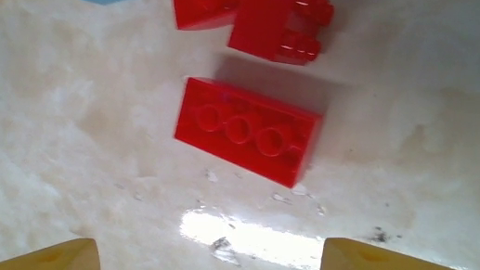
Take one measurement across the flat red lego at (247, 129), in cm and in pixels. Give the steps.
Actual size ≈ 6.5 cm
Opposite edges: (181, 105), (310, 153)
Size in pixels = √((310 - 181)² + (153 - 105)²) = 138 px
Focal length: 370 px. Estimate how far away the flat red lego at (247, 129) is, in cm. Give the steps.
Distance = focal length × actual size / size in pixels = 370 × 6.5 / 138 = 17.4 cm
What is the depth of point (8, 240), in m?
0.300
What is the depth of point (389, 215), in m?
0.159
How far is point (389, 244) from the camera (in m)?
0.159
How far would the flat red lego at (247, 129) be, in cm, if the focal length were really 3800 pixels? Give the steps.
Distance = focal length × actual size / size in pixels = 3800 × 6.5 / 138 = 179.0 cm
